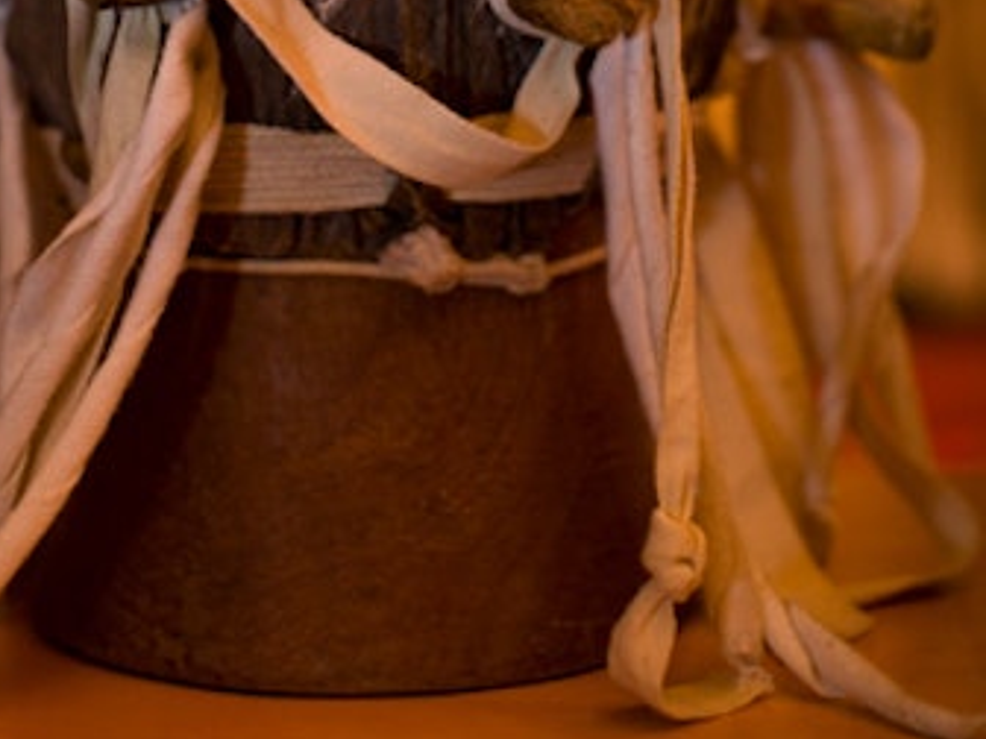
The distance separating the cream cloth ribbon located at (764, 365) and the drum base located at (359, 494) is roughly 6 inches.
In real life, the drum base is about 6 inches long.
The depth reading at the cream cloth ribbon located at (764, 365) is 38 inches.
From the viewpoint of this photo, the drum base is 35 inches away.
